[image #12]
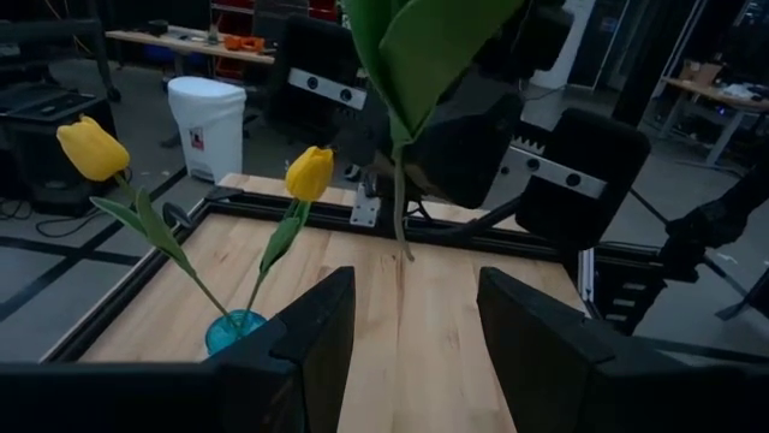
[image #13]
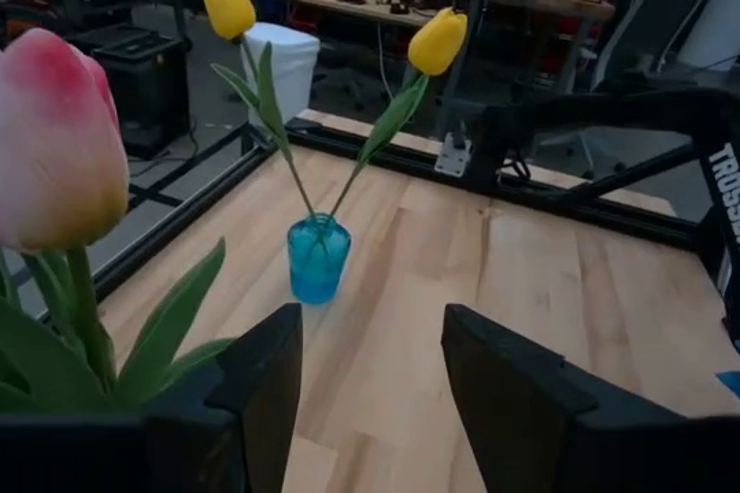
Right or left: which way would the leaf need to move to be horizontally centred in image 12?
right
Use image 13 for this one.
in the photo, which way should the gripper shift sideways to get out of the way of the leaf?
right
